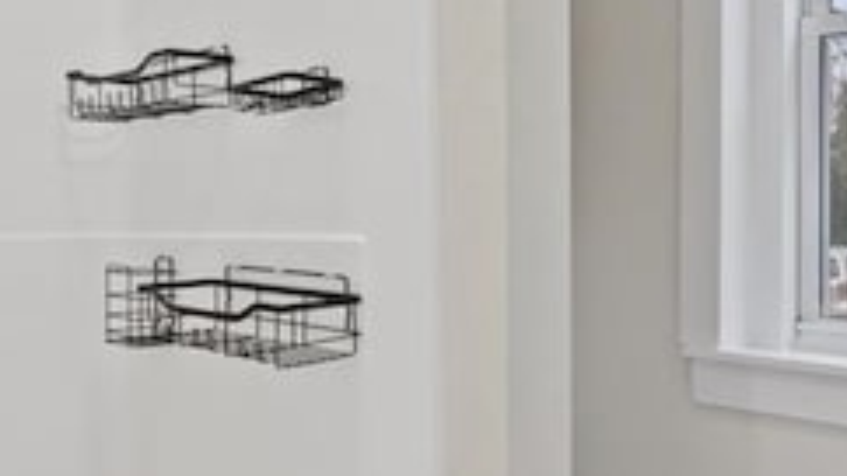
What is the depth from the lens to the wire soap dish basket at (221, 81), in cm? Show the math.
Edges: (66, 95), (344, 79)
Real size across the line of sight ≈ 39.1 cm
Apparent size = √((344 - 66)² + (95 - 79)²) = 278 px
Focal length ≈ 910 px
Depth = focal length · real size / apparent size = 910 · 39.1 / 278 = 128.0 cm
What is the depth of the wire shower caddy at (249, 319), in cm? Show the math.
Edges: (104, 301), (361, 325)
Real size across the line of sight ≈ 32.7 cm
Apparent size = √((361 - 104)² + (325 - 301)²) = 258 px
Depth = focal length · real size / apparent size = 910 · 32.7 / 258 = 115.3 cm
